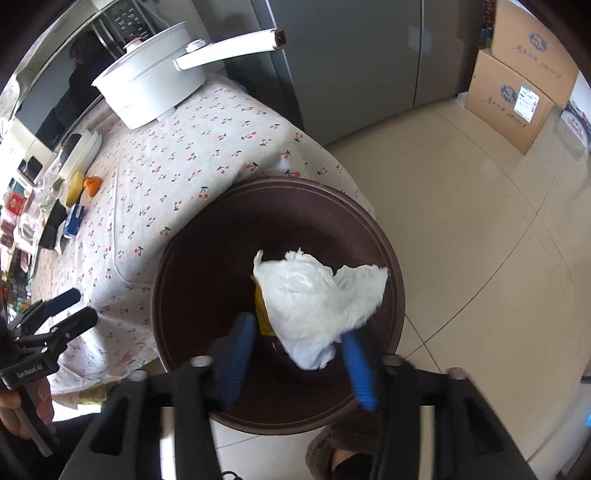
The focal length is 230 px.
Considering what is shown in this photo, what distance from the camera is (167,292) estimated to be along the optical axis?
0.763 feet

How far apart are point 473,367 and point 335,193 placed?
1.603 feet

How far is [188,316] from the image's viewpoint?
261 mm

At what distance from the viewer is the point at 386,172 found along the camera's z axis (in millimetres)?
527

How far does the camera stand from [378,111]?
0.506 meters

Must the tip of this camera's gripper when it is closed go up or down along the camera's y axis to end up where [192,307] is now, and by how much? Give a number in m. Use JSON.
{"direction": "down", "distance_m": 0.026}

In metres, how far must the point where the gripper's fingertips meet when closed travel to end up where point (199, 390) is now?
0.077

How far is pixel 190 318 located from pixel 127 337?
0.148 meters

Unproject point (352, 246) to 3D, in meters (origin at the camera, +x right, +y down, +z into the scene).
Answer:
(0.062, -0.015, 0.251)

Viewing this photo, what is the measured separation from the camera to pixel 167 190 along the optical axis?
22.8 centimetres

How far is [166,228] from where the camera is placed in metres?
0.208

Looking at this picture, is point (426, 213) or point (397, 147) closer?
point (426, 213)

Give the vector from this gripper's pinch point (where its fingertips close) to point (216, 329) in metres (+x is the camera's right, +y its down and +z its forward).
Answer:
(-0.116, 0.062, 0.171)

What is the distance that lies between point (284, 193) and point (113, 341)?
0.342 metres

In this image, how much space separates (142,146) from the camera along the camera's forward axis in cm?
30.9

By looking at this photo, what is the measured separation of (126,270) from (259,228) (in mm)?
180

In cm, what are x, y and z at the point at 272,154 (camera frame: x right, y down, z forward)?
(-2.6, -11.1, 22.1)

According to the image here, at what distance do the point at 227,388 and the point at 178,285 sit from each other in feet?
0.720

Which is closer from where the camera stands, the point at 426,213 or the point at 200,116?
the point at 200,116

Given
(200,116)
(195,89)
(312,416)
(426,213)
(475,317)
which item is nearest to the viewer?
(312,416)

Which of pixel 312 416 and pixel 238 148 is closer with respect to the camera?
pixel 312 416

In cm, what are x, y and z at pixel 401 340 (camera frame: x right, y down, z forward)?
(21.4, 16.5, 41.1)

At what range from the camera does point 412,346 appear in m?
0.402

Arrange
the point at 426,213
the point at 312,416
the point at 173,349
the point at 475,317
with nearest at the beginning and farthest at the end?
the point at 312,416
the point at 173,349
the point at 475,317
the point at 426,213

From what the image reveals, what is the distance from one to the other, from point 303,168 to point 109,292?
28.0 cm

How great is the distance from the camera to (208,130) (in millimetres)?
263

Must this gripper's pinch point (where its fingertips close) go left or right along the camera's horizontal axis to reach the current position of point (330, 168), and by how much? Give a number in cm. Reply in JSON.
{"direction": "right", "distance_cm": 4.3}
